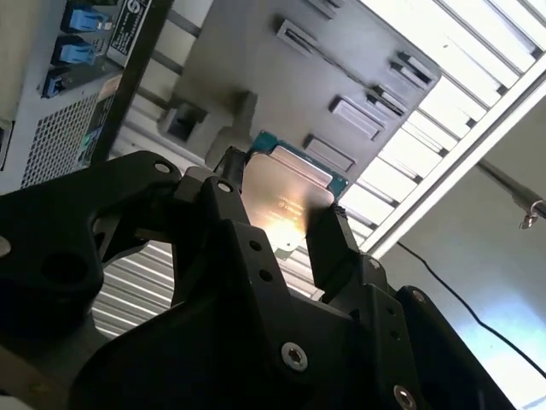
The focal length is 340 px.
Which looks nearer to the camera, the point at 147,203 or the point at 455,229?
the point at 147,203

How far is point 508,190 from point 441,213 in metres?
0.872

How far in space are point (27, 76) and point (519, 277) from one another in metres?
1.944

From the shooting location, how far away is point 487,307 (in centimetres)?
167.4

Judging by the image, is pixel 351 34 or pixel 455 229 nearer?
pixel 351 34

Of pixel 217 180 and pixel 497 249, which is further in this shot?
pixel 497 249

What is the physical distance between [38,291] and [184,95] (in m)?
0.313

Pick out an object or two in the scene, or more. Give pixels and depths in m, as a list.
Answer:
- case (51, 128): 0.233 m
- cpu (286, 201): 0.143 m
- plate (257, 60): 0.322 m

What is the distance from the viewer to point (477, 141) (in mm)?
372

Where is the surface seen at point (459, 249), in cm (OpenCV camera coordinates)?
(82.8, 20.1, 148.3)

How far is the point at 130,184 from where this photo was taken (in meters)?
0.091

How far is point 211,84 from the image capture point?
0.333 meters

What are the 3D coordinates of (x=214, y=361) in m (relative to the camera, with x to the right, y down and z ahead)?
(-0.011, 0.030, 0.065)

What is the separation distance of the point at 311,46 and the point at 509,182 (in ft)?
1.533

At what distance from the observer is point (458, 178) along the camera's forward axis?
392 mm

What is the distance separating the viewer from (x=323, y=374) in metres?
0.069

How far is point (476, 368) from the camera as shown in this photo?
0.088 meters

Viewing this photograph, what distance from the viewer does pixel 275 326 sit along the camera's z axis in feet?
0.215
